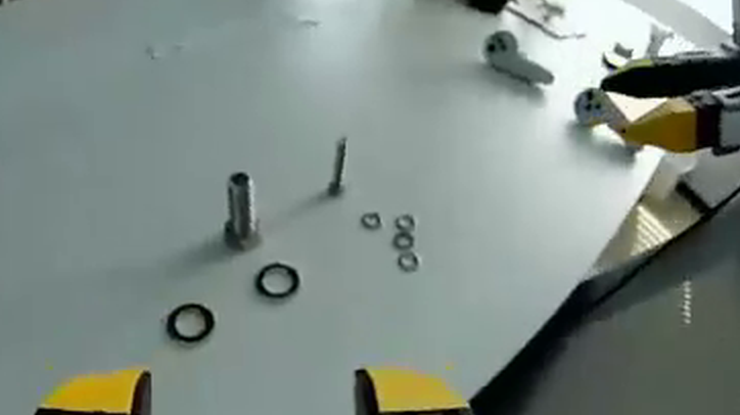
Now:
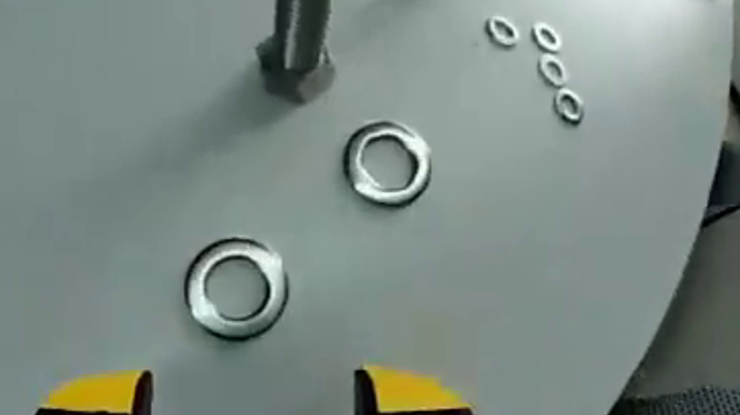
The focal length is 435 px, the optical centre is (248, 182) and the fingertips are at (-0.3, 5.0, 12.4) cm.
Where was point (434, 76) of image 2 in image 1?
[319, 242]
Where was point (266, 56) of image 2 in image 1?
[227, 227]
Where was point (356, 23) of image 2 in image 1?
[280, 214]
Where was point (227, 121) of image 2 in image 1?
[201, 255]
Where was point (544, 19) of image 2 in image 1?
[410, 210]
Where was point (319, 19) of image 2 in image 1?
[246, 211]
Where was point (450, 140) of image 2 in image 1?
[322, 273]
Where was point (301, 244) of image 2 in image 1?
[227, 310]
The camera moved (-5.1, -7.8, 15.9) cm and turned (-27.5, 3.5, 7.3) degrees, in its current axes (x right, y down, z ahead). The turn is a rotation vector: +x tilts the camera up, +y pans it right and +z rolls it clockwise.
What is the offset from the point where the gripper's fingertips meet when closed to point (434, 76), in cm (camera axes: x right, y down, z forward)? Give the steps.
Match in image 1: (319, 242)
Lens distortion: too large to triangulate
Estimated depth ≈ 17.9 cm
Right of the camera ≈ 8.4 cm
Down from the camera ≈ -4.8 cm
Offset = (right, down, depth) - fingertips = (8.4, -4.8, 17.9) - (-0.3, 5.0, 12.4) = (8.7, -9.8, 5.5) cm
Between the fingers? no
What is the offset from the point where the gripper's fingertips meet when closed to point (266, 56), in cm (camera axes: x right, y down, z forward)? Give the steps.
Match in image 1: (227, 227)
Lens distortion: small
Without the rotation = (227, 227) rotated by (27.5, -3.5, -7.3) degrees = (190, 15)
Disparity in x = 190 - 266 = -76 px
Pixels from centre = 190 - 248 = -58 px
Depth = (focal length × move right - pixels from centre × move ahead) / disparity = (435 × (-5.1) - (-58) × 15.9) / (-76) = (-2218.5 - (-922.2)) / (-76) = -1296.3 / (-76) = 17.1 cm
Right of the camera ≈ 0.8 cm
Down from the camera ≈ -5.1 cm
Offset = (right, down, depth) - fingertips = (0.8, -5.1, 17.1) - (-0.3, 5.0, 12.4) = (1.1, -10.1, 4.7) cm
Between the fingers? no
